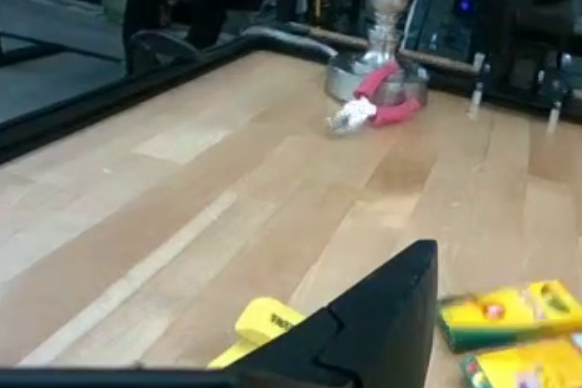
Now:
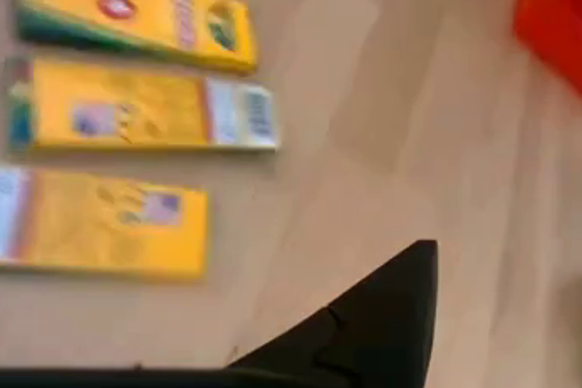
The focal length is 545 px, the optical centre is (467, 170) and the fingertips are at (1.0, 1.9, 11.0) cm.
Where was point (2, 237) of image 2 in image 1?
out of view
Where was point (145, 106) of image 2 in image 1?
[550, 364]
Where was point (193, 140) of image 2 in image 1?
out of view
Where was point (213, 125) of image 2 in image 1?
out of view
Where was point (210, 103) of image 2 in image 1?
out of view
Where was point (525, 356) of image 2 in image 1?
out of view
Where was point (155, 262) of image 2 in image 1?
out of view
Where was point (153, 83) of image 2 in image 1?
[543, 348]
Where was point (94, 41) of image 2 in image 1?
[493, 338]
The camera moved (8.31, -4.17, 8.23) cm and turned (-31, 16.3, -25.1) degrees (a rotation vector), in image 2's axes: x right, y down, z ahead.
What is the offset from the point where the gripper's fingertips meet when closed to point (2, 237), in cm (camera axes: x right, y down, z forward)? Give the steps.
Same point in image 1: out of view, so can't triangulate
Depth by eye ~ 18.7 cm
Right of the camera ~ -16.2 cm
Down from the camera ~ 2.3 cm
From the fingertips = (right, down, depth) - fingertips = (-16.2, 2.3, 18.7) - (1.0, 1.9, 11.0) = (-17.2, 0.4, 7.7) cm
If I closed now, would that point be between the fingertips? no
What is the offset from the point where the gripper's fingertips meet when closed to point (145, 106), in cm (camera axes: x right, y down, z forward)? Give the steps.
Same point in image 1: (550, 364)
Lens distortion: small
Without the rotation = (550, 364) rotated by (31, -16.3, 25.1) degrees = (372, 50)
Shift in x = 372 - 145 = 227 px
Pixels from centre = 372 - 467 = -95 px
Depth = (focal length * move right - pixels from centre * move ahead) / shift = (545 * 8.31 - (-95) * 8.23) / 227 = (4528.95 - (-781.85)) / 227 = 5310.8 / 227 = 23.4 cm
Right of the camera ~ -14.0 cm
Down from the camera ~ -2.8 cm
From the fingertips = (right, down, depth) - fingertips = (-14.0, -2.8, 23.4) - (1.0, 1.9, 11.0) = (-15.0, -4.7, 12.4) cm
If I closed now, would that point be between the fingertips? no
